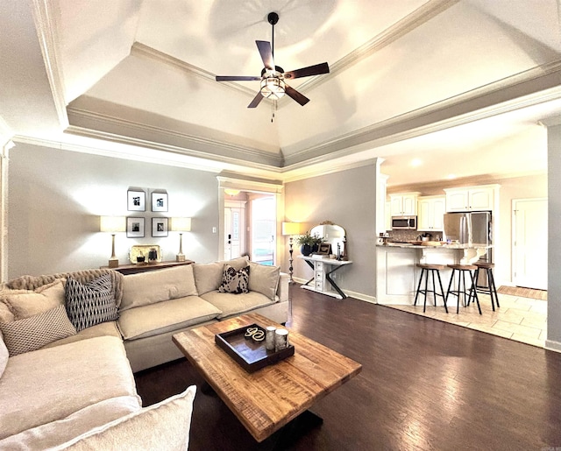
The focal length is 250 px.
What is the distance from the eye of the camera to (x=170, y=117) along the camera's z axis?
13.2ft

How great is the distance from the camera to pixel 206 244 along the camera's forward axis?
5121 mm

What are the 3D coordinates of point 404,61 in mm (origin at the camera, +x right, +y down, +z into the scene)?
(1499, -1981, 2988)

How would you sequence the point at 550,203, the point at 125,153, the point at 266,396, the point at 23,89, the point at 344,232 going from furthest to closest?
the point at 344,232, the point at 125,153, the point at 550,203, the point at 23,89, the point at 266,396

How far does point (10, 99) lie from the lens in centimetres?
235

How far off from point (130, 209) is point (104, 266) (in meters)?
1.01

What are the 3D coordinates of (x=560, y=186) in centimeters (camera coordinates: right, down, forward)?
(304, -43, 268)

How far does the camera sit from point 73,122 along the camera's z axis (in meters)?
3.34

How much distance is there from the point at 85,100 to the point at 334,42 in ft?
11.1

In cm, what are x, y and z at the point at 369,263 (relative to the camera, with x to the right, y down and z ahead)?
(163, 69, 453)

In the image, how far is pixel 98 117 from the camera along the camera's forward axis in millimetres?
3525

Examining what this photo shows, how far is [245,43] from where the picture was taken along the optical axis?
306 cm

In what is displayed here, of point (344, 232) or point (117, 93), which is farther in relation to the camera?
point (344, 232)

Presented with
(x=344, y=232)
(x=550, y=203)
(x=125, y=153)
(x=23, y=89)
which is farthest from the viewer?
(x=344, y=232)

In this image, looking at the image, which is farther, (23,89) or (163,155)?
(163,155)

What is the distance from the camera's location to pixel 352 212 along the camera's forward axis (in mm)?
4809

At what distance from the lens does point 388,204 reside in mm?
7547

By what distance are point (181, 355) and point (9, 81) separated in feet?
9.21

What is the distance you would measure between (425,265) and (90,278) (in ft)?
14.7

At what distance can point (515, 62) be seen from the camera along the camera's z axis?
2.54 m

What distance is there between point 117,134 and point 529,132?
590 cm

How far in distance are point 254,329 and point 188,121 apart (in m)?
3.66

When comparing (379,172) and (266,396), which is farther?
(379,172)
